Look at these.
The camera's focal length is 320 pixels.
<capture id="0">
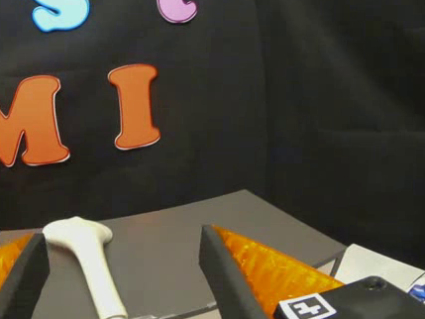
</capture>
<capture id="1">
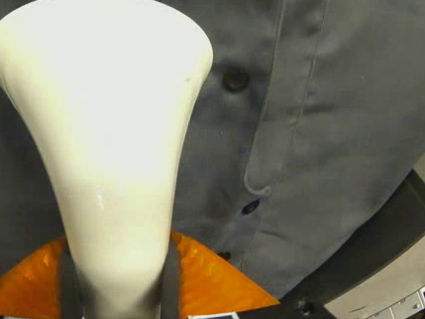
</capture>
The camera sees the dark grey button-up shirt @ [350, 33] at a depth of 19 cm.
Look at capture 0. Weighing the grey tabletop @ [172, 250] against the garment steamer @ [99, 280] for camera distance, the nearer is the garment steamer.
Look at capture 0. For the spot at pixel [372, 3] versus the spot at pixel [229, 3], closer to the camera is the spot at pixel [372, 3].
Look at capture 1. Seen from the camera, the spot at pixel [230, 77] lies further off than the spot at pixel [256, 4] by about 3 cm.
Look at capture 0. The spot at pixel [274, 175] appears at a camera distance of 145 cm.
